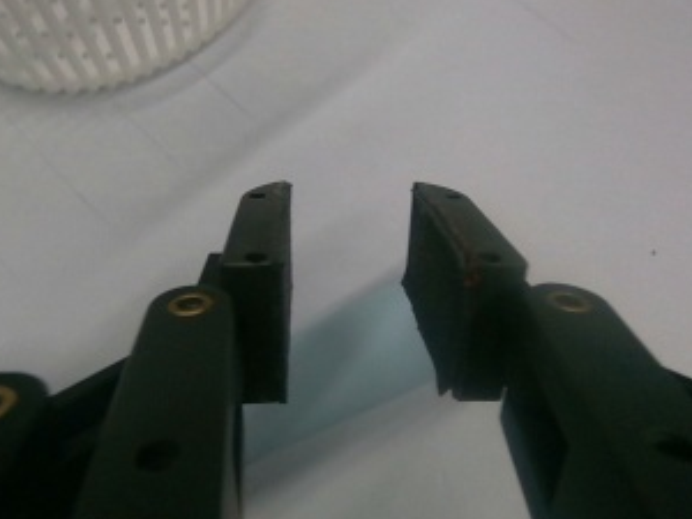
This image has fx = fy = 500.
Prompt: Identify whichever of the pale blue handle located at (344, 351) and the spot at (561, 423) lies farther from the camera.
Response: the pale blue handle located at (344, 351)

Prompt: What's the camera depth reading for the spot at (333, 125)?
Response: about 17.8 centimetres

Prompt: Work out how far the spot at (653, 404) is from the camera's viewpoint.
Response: about 6.1 centimetres

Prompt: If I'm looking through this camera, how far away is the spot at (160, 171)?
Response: about 16.4 centimetres

